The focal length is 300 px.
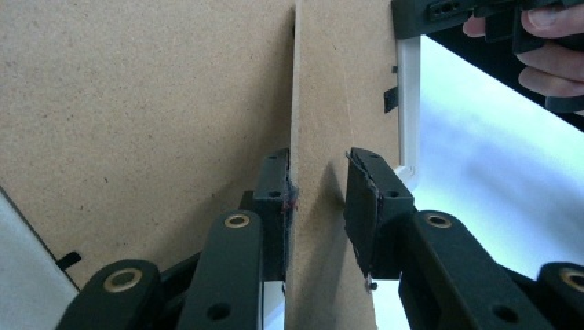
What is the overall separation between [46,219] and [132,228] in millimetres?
28

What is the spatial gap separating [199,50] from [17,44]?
0.058 metres

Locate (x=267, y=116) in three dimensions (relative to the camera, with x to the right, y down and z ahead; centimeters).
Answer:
(-1.3, -2.6, 15.7)

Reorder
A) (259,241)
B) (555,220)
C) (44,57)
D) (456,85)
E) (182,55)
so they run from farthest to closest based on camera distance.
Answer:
(456,85)
(555,220)
(182,55)
(44,57)
(259,241)

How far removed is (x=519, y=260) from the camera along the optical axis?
24.3 centimetres

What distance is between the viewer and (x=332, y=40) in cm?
16.8

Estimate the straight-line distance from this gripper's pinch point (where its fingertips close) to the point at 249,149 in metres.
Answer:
0.052

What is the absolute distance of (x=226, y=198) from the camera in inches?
5.76

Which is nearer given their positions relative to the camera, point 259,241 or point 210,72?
point 259,241

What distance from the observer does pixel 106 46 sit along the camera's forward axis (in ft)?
0.333

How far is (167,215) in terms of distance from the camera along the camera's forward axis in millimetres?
127

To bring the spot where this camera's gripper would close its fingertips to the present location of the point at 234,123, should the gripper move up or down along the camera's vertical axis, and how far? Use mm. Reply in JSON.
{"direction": "up", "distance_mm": 28}

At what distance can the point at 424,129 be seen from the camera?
313 millimetres

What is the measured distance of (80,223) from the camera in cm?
10.5

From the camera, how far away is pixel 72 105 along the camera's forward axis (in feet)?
0.321

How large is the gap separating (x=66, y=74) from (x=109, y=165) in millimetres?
33

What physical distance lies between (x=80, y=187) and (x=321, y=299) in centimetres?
8.9

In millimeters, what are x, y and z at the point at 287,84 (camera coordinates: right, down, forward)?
(-3, -44, 162)

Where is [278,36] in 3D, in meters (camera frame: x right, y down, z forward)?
(-0.007, -0.065, 0.150)

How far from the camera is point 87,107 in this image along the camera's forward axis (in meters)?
0.101

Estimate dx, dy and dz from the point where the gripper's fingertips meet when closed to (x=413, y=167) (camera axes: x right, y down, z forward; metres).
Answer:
(0.093, -0.006, 0.139)

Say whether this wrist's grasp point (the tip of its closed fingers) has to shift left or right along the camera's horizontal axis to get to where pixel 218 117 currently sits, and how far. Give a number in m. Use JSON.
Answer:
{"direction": "left", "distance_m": 0.043}

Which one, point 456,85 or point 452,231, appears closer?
point 452,231

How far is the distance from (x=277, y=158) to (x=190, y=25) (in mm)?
69

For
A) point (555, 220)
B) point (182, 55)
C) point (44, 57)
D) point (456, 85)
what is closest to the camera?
point (44, 57)

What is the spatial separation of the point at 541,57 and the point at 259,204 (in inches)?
8.71

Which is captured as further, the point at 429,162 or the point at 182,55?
the point at 429,162
